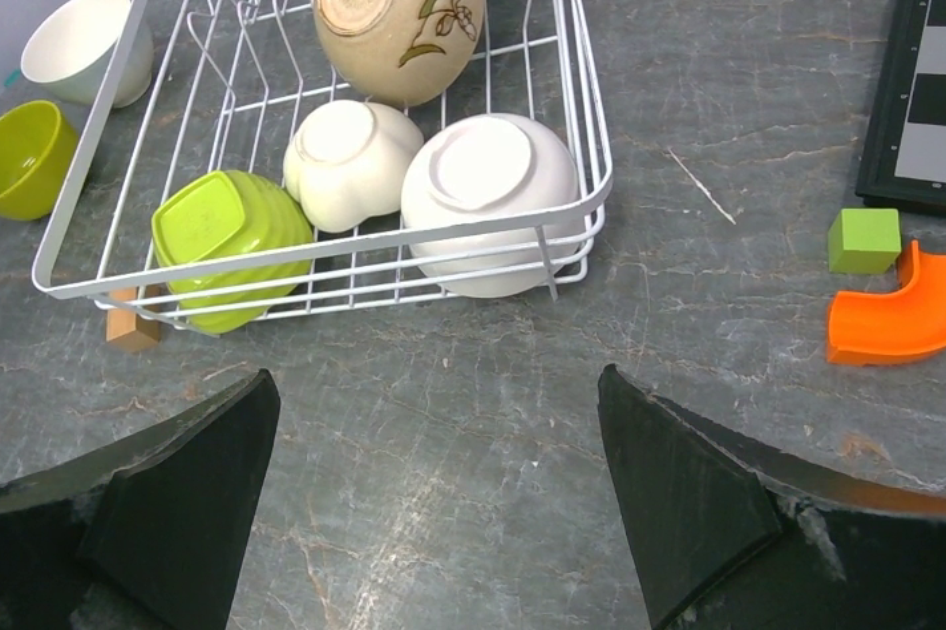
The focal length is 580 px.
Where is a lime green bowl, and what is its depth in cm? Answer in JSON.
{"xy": [24, 182], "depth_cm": 46.3}
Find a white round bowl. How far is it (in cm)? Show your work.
Position in the image: (356, 142)
Endpoints: (324, 230), (370, 102)
Apparent size = sqrt((370 - 324)**2 + (230 - 102)**2) = 136 px
Actual size ~ 8.5 cm
Distance from the camera = focal length * actual size / apparent size = 580 * 8.5 / 136 = 36.2 cm
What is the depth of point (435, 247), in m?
0.304
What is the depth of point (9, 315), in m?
0.476
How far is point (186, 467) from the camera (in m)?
0.096
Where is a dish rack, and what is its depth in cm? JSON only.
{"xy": [207, 124], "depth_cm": 50.8}
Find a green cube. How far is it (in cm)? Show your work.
Position in the image: (865, 243)
Endpoints: (864, 209), (864, 273)
Apparent size = 273 - 209 = 64 px
Actual size ~ 3.3 cm
Distance from the camera = focal length * actual size / apparent size = 580 * 3.3 / 64 = 29.9 cm
